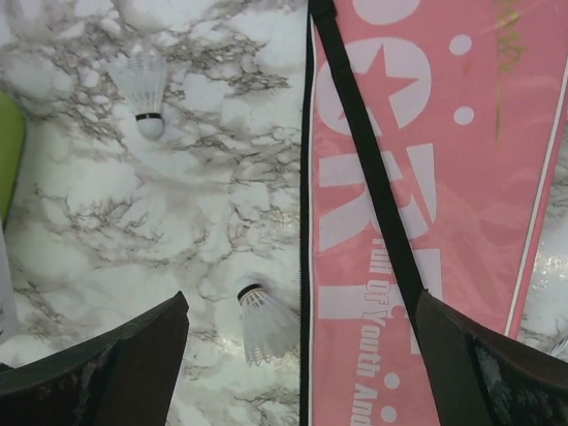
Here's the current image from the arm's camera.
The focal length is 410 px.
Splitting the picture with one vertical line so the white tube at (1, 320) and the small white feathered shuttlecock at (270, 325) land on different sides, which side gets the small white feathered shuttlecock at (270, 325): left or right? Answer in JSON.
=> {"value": "right"}
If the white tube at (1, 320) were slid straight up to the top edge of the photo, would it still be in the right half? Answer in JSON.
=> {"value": "no"}
